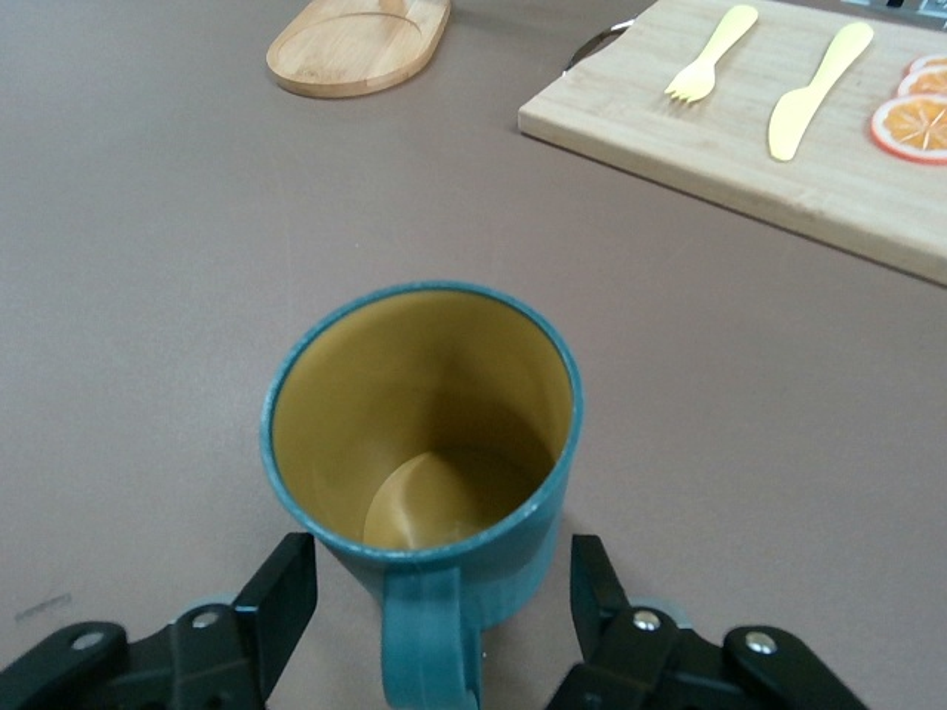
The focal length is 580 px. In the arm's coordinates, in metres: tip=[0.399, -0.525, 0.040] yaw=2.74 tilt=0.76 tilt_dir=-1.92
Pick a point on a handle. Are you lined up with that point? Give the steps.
Handle: pixel (431, 651)
Where the gripper would land, going straight down: (459, 624)
Gap right in the picture: about 0.002 m
Gap up in the picture: about -0.025 m
Picture right, in the arm's axes = (cos(yaw), sin(yaw)) = (cos(2.74), sin(2.74)) = (-0.920, 0.391)
Picture up, in the arm's axes = (-sin(yaw), cos(yaw)) = (-0.391, -0.920)
Move = gap right * picture right + gap up * picture up = 0.002 * (-0.920, 0.391) + (-0.025) * (-0.391, -0.920) = (0.008, 0.024) m
New position = tip + move = (0.399, -0.525) + (0.008, 0.024) = (0.407, -0.501) m
Length of the move = sqrt(0.008^2 + 0.024^2) = 0.025 m
Lined up (within 0.02 m)? 0.025 >= 0.02, so no
